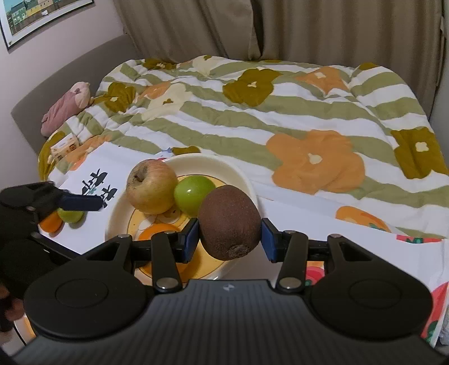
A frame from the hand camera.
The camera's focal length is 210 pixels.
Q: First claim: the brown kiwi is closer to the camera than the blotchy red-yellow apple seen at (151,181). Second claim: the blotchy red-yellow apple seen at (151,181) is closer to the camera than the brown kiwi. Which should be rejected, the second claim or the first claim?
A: the second claim
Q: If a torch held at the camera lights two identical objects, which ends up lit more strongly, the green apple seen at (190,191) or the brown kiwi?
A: the brown kiwi
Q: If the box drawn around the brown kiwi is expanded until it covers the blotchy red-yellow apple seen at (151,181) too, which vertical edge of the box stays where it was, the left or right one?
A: right
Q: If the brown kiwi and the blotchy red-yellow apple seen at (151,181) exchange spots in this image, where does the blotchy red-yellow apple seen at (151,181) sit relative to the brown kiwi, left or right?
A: right
